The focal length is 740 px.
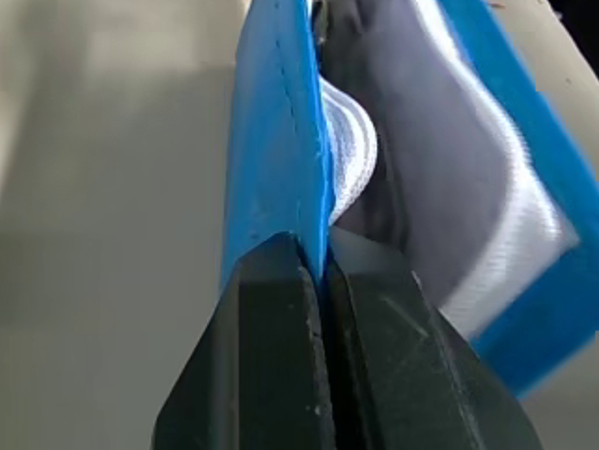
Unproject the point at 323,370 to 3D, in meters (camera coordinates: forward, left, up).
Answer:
(0.067, -0.002, -0.013)

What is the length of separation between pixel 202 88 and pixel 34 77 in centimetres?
5.5

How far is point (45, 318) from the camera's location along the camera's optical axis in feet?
0.541

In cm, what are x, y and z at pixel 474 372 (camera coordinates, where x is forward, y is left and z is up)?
(7.1, -1.6, -1.4)

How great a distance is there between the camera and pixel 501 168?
0.345ft

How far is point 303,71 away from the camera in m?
0.119

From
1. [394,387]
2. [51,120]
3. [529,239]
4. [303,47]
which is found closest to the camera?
[394,387]

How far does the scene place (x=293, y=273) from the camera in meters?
0.083

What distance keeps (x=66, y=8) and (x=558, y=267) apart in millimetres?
222

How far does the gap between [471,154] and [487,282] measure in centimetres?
2.1

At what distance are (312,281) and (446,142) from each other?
0.045m

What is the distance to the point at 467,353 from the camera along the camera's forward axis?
73 mm

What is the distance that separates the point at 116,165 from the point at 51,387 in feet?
0.241

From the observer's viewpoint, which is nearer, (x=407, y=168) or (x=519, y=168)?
(x=519, y=168)

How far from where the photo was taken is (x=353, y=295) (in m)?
0.077

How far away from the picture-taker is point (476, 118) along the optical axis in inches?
4.48

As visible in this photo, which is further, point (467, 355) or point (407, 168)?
point (407, 168)

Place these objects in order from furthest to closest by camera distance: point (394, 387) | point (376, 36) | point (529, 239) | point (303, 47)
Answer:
point (376, 36), point (303, 47), point (529, 239), point (394, 387)

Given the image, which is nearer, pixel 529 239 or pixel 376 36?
pixel 529 239

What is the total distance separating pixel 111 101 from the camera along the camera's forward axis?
0.227m

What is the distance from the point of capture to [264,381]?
65mm

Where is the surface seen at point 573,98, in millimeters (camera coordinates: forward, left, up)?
(290, -106, 49)
